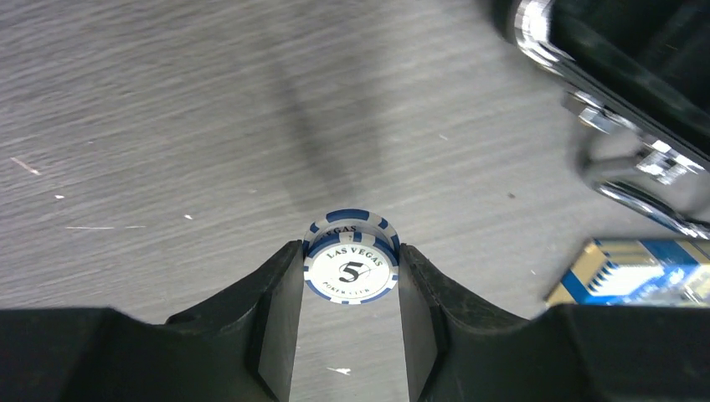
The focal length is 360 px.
Find which of pixel 438,363 and pixel 662,203 lies farther from the camera.
=> Pixel 662,203
So how far away from us is pixel 284,28 in this picture (meters)?
=> Approx. 0.13 metres
camera to pixel 148,362 distance pls
Report lengths in meters.
=> Approx. 0.04 metres
I'm trying to figure out if pixel 398,218 or pixel 453,275 is closer to the camera. Which?
=> Pixel 398,218
What distance is pixel 526,306 from the camera at (meters)?
=> Approx. 0.26 metres
Can you estimate how far pixel 526,306 is from pixel 438,363 (meters)?
=> Approx. 0.23 metres
